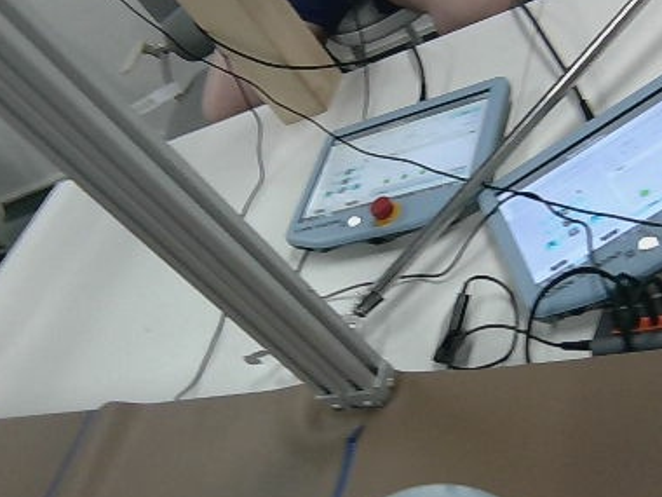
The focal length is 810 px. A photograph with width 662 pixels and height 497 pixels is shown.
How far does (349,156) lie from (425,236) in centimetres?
27.0

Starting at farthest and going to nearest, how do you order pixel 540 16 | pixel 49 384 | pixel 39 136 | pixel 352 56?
1. pixel 352 56
2. pixel 49 384
3. pixel 540 16
4. pixel 39 136

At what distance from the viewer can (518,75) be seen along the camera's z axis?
3.426ft

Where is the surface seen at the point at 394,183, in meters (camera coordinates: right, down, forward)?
(0.080, -0.081, 1.003)

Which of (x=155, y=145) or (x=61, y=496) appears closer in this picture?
(x=155, y=145)

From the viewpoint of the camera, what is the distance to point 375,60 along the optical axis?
132.1 cm

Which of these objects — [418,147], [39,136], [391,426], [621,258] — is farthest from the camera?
[418,147]

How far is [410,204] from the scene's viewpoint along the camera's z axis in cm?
95.4

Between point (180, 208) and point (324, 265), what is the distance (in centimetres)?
52.4

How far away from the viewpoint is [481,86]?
1.020 metres

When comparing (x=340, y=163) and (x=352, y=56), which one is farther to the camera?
(x=352, y=56)

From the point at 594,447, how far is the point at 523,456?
0.052 metres

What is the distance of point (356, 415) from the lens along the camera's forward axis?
26.54 inches

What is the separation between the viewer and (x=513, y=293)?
788 millimetres

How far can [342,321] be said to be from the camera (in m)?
0.625

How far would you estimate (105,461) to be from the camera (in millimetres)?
858

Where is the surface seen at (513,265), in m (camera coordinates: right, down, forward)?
(0.180, 0.017, 0.786)

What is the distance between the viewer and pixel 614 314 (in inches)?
25.51

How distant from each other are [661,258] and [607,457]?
0.234 metres

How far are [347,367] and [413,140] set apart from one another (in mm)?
480

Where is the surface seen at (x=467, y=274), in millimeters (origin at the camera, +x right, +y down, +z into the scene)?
(147, 28, 859)

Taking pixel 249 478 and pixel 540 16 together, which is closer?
pixel 249 478

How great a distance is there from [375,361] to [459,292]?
23.0 cm
